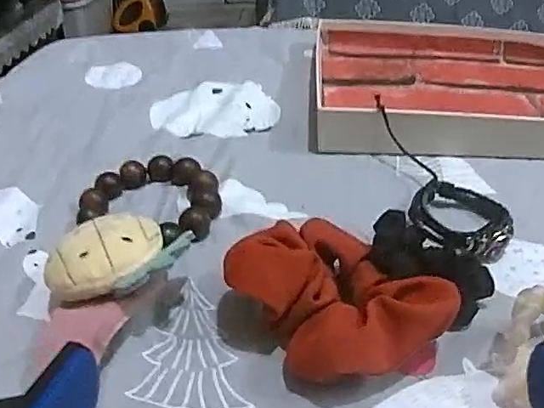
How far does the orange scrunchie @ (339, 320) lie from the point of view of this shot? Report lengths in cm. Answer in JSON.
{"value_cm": 20.5}
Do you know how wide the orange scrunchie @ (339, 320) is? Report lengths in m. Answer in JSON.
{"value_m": 0.091}
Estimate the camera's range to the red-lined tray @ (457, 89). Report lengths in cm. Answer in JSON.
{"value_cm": 48.6}
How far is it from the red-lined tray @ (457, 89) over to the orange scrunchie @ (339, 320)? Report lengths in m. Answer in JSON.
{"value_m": 0.343}
